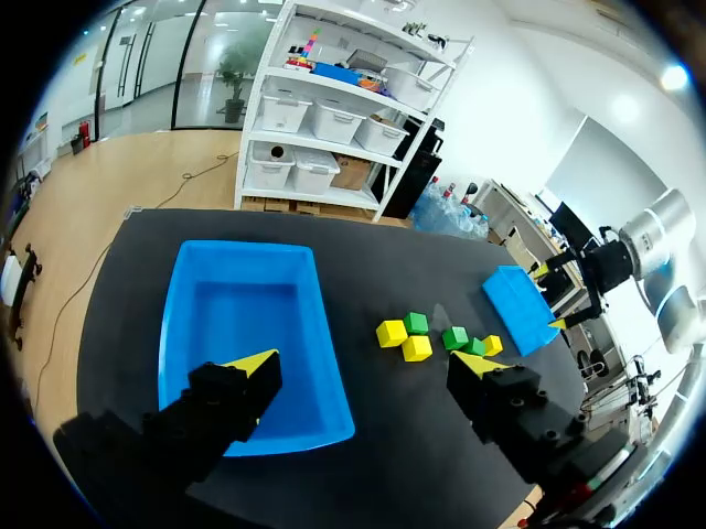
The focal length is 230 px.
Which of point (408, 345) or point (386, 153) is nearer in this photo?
point (408, 345)

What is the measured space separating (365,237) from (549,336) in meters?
0.538

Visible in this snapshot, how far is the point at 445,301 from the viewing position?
45.1 cm

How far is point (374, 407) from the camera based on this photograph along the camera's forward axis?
0.845 ft

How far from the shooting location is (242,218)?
376 mm

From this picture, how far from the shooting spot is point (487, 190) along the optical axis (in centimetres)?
250.2

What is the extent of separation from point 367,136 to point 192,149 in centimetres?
170.7

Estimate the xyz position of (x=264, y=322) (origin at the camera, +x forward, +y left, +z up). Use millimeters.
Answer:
(274, 128, -68)

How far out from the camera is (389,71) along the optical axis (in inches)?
44.78

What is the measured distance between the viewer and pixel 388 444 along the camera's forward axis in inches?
8.95

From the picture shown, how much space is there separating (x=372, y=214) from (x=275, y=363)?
1886 millimetres

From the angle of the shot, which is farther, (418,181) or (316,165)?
(418,181)

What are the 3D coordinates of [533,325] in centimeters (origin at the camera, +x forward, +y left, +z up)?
(40.9, -38.0, -12.6)

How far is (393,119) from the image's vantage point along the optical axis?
65.58 inches

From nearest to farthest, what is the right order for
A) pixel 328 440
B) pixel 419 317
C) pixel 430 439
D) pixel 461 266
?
pixel 328 440 < pixel 430 439 < pixel 419 317 < pixel 461 266

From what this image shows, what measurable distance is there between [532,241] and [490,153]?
3.855 ft

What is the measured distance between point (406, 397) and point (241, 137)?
2.710 meters

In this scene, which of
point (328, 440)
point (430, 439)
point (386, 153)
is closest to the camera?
point (328, 440)

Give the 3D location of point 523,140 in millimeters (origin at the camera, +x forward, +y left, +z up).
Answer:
(2071, -2007, 1626)

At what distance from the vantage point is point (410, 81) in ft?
3.457

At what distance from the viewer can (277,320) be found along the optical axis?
28.5cm

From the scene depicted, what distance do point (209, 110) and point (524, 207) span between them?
11.379ft

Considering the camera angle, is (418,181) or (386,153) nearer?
(386,153)
